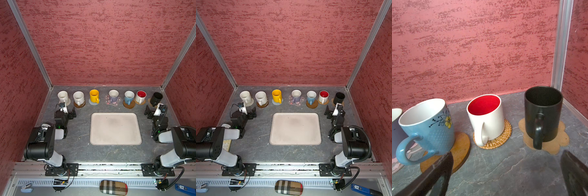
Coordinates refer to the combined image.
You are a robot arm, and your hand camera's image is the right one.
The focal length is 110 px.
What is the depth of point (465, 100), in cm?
49.8
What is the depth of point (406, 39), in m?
0.364
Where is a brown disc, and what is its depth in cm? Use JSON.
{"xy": [460, 149], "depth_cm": 26.4}
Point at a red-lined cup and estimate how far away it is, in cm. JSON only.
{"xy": [487, 118], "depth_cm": 23.8}
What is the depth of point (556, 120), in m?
0.233
